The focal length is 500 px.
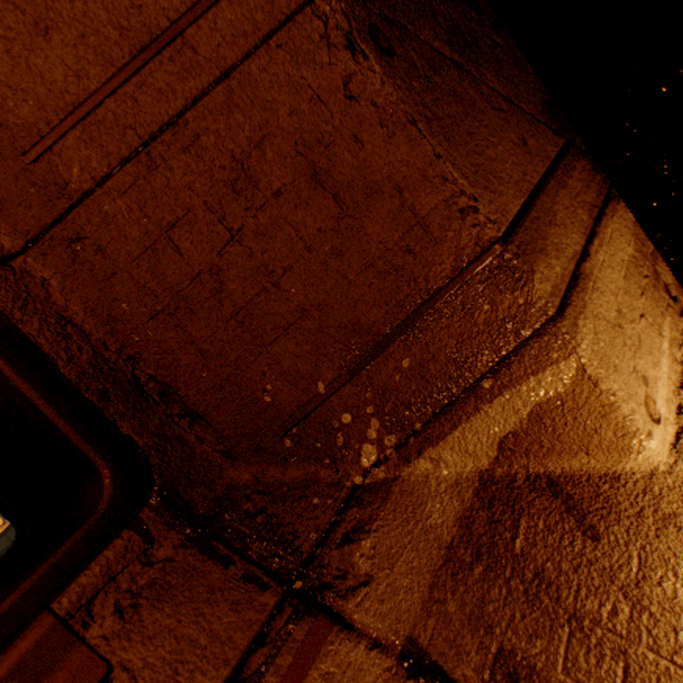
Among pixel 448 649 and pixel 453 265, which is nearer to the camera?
pixel 448 649

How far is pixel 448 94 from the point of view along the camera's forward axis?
1.24 m

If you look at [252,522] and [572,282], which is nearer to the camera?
[252,522]

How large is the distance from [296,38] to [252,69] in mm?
110

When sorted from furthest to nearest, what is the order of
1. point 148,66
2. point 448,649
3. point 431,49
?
point 431,49 > point 148,66 > point 448,649

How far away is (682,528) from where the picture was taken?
113 centimetres

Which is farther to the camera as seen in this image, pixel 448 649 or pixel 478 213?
pixel 478 213

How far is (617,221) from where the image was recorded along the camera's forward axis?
1.65 meters

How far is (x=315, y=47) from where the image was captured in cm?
105

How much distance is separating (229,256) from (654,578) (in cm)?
111

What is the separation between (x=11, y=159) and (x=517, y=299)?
111 cm

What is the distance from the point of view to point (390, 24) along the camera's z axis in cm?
118

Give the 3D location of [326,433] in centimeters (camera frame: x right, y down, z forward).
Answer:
(-4, 21, 114)

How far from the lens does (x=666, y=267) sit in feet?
5.88

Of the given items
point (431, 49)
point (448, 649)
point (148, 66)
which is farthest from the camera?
point (431, 49)

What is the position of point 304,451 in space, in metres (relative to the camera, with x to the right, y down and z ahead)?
(-0.09, 0.25, 1.14)

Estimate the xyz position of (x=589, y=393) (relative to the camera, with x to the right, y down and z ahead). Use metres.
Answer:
(0.59, 0.13, 1.21)

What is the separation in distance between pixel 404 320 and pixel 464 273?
17 centimetres

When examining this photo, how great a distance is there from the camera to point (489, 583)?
995 millimetres

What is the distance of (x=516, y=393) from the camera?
119 cm

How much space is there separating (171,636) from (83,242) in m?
0.79

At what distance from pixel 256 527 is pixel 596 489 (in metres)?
0.79

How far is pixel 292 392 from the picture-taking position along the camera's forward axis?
1.12 meters
